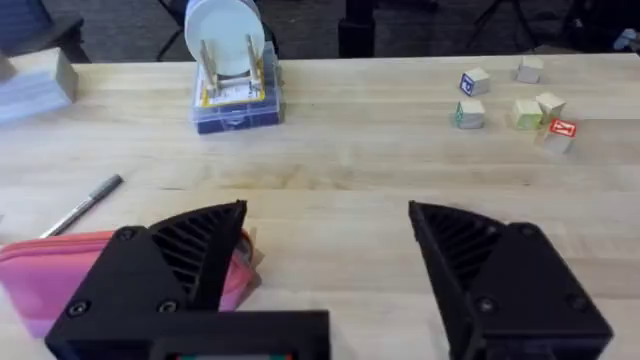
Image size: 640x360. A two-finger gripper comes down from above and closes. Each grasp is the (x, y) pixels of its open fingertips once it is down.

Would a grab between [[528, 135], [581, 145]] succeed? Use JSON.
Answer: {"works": true}

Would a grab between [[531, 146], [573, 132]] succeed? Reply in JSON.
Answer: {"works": true}

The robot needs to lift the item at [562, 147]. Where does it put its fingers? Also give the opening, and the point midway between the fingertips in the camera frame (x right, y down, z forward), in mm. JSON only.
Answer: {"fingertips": [[535, 134], [576, 147]], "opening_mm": 53, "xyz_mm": [317, -46, 501]}

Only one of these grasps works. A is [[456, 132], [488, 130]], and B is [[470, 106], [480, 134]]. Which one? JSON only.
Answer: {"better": "B", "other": "slips"}

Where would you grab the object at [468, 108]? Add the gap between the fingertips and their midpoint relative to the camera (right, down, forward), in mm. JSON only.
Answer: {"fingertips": [[452, 121], [484, 120]], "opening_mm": 46, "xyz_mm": [211, -78, 536]}

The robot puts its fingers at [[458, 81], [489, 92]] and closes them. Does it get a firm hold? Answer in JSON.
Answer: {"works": true}

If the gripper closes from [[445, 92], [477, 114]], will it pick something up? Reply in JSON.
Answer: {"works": false, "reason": "misses"}

